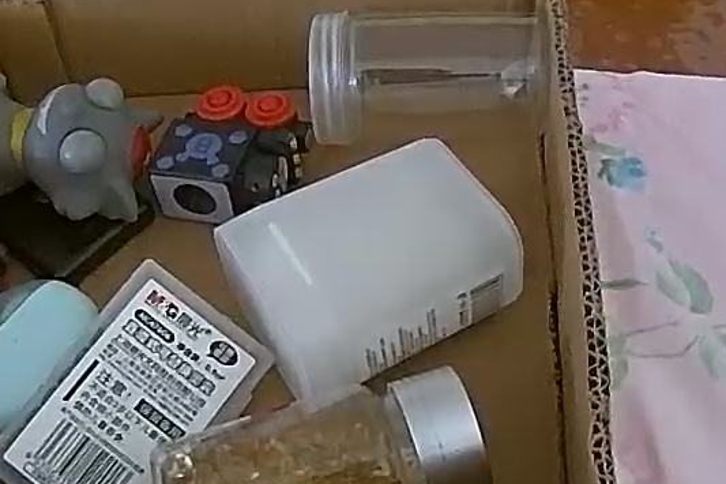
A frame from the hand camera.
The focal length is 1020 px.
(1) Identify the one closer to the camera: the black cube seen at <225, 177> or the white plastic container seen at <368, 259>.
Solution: Closer: the white plastic container
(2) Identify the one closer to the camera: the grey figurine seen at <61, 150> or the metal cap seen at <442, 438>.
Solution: Closer: the metal cap
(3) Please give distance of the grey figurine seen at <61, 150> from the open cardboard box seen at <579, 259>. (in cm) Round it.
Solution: Roughly 19 cm in a straight line.
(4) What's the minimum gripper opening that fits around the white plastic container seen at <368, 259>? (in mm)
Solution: It measures about 87 mm.
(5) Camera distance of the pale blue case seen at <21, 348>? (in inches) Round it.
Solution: 12 in, roughly.
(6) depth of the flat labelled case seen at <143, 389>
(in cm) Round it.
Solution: That's 31 cm.
